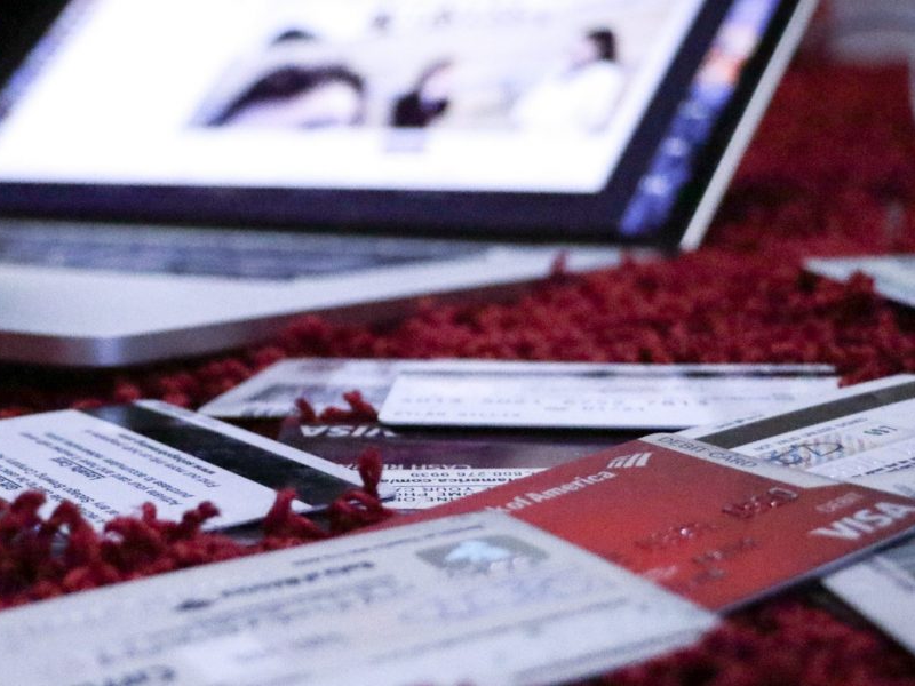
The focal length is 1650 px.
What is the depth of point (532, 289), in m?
0.325
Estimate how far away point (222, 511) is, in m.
0.201
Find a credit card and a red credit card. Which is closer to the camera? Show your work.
Credit card: at (384, 374), depth ≈ 26.3 cm
Red credit card: at (701, 517), depth ≈ 18.7 cm
Depths: 18.7 < 26.3
Closer: red credit card
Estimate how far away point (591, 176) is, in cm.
34.6
